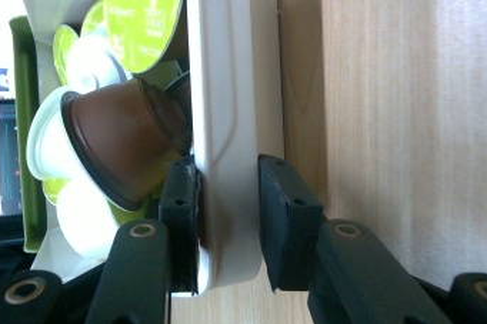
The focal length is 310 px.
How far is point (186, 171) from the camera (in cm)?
8.8
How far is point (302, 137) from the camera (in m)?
0.132
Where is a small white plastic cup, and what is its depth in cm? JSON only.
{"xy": [52, 160], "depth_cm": 13.9}
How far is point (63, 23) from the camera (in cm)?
17.6
